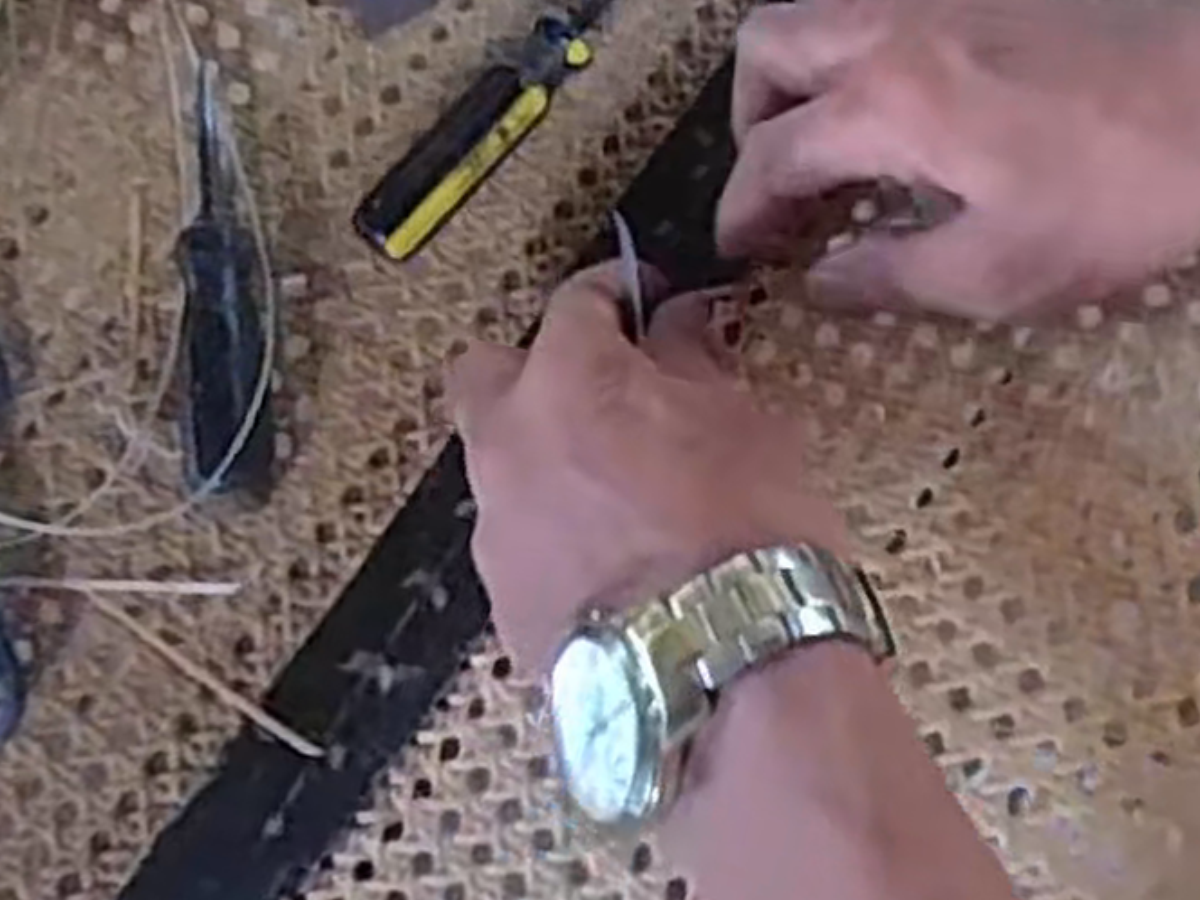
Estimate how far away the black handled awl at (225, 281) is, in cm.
42.0
